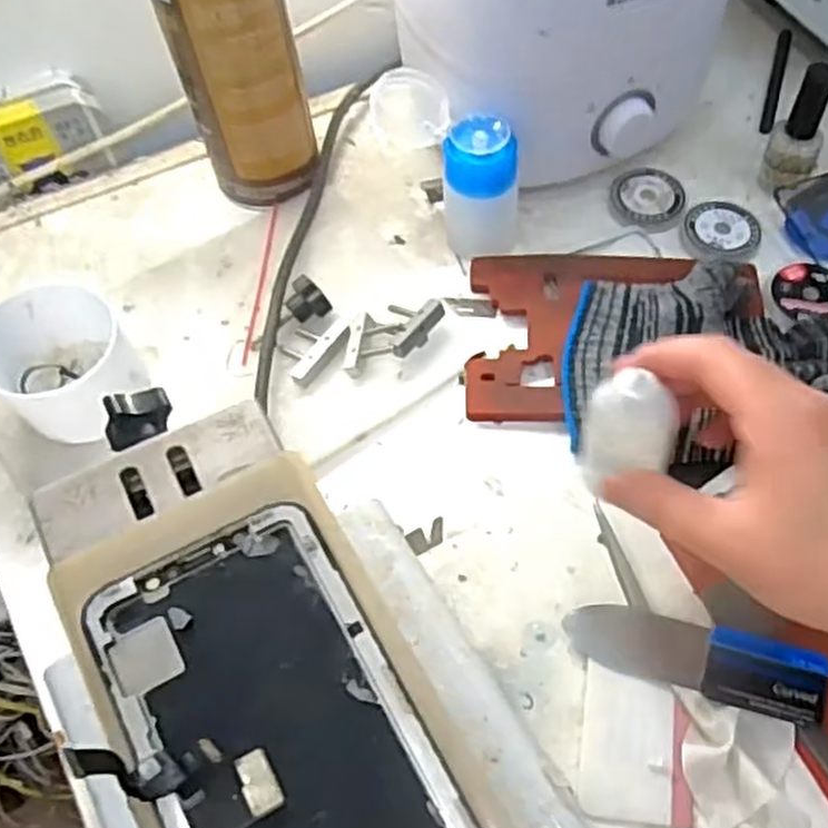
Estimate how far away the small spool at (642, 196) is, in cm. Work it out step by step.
Opposite edges: (608, 199), (686, 199)
Actual span ≈ 4.9 cm
Span in the image = 686 − 608 = 78 px
Focal length ≈ 820 px
Distance from the camera = focal length × actual span ÷ span in the image = 820 × 4.9 ÷ 78 = 51.5 cm
